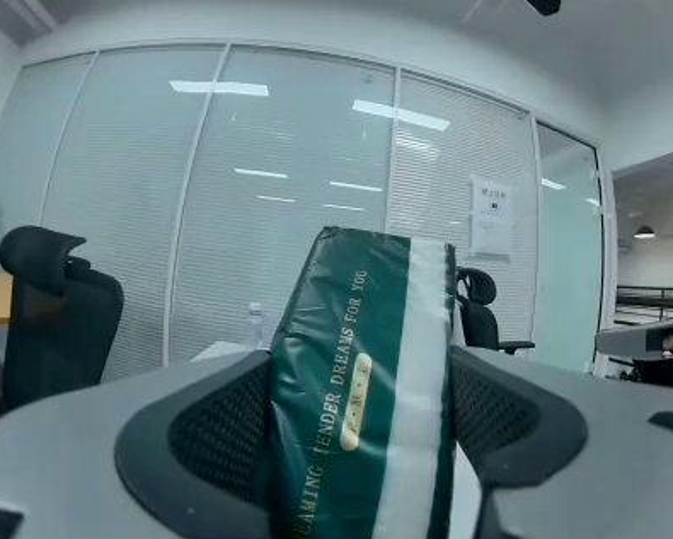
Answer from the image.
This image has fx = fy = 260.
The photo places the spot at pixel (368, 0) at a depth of 1.27 metres.
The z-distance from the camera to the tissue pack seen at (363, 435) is 0.08 metres.
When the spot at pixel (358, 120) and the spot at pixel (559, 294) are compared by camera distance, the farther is the spot at pixel (559, 294).
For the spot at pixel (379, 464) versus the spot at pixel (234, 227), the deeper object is the spot at pixel (234, 227).
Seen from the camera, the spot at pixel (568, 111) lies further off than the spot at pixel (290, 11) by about 0.22 metres.
